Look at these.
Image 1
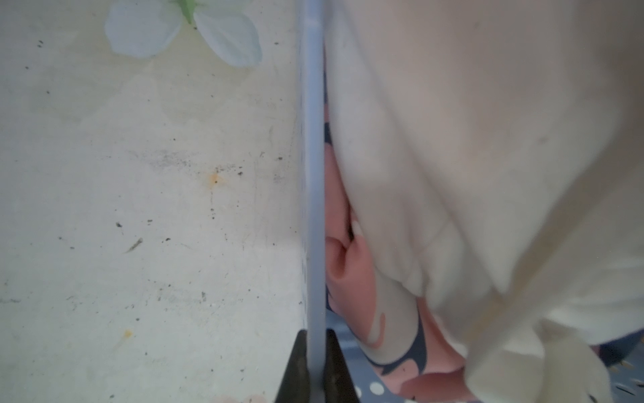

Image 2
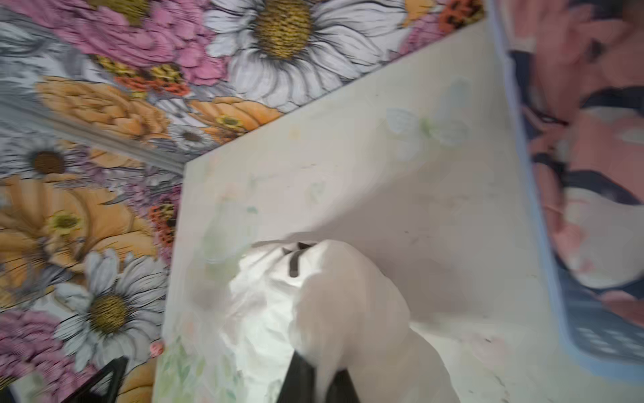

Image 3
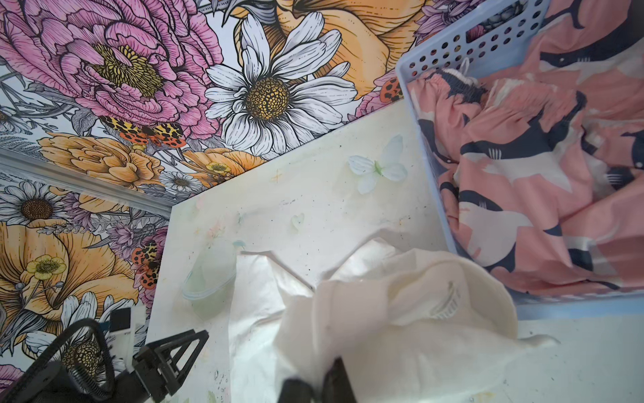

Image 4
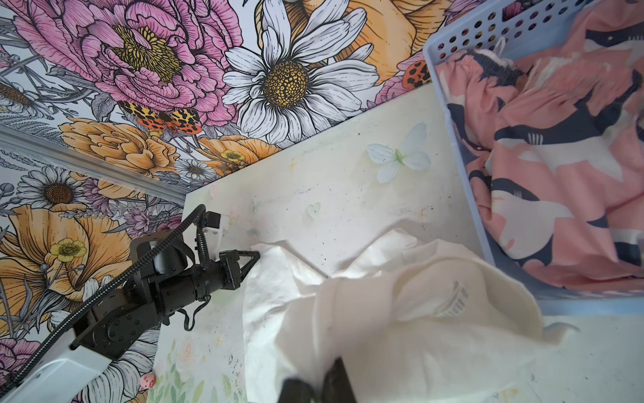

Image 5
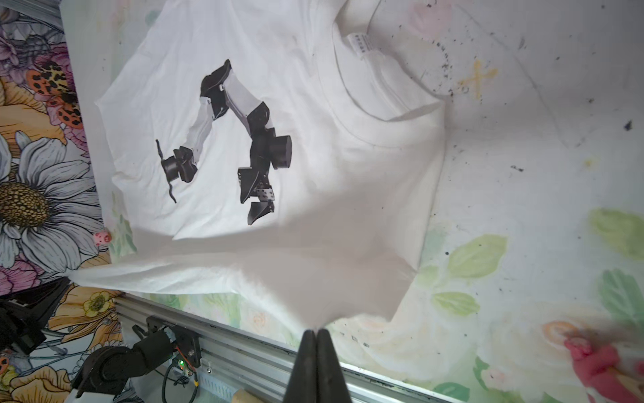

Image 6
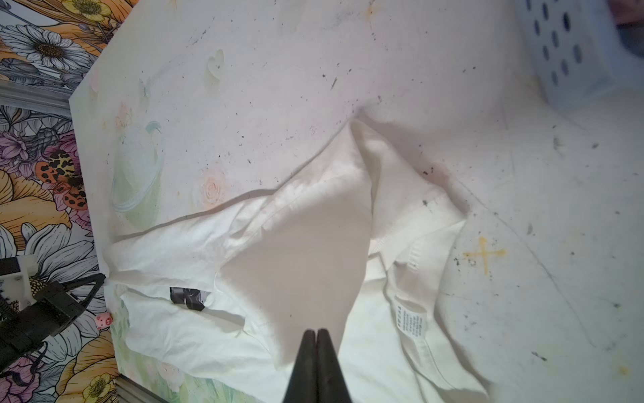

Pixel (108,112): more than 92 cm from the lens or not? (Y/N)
N.

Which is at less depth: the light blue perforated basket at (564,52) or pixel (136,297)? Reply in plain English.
the light blue perforated basket at (564,52)

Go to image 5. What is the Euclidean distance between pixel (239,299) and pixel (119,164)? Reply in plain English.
Best guess: 42.6 cm.

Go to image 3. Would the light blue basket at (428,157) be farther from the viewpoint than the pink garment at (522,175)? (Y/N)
Y.

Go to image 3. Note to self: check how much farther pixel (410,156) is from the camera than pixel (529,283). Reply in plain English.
Around 14.8 cm, I think.

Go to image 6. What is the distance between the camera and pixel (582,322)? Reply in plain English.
Estimated at 14.8 cm.

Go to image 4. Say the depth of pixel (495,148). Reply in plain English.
That's 24.4 cm.

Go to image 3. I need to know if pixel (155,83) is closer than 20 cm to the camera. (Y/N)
N.

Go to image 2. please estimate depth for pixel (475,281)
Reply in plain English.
The depth is 24.5 cm.

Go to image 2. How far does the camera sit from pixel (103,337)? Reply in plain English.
The camera is 62.3 cm from pixel (103,337).

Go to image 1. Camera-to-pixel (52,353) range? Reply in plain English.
Somewhere near 13.1 cm.

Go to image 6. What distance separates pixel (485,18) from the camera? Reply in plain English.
Close to 15.6 cm.

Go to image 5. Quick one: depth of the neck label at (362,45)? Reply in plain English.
That's 20.2 cm.

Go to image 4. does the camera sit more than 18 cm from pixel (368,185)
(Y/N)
Y.

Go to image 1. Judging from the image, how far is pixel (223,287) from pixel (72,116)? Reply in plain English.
Straight line: 12.8 cm.

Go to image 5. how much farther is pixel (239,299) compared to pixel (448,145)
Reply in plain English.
Approximately 17.5 cm.

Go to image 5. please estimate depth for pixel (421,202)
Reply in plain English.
Around 21.5 cm.

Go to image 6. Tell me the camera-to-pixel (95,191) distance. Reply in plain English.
About 56.7 cm from the camera.

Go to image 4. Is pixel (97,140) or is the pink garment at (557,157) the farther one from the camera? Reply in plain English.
That's pixel (97,140).

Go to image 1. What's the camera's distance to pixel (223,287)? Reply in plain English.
14.6 cm.

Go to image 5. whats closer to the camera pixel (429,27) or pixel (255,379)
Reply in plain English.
Pretty sure it's pixel (429,27).

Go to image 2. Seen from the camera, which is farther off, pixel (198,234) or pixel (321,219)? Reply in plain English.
The more distant is pixel (198,234).

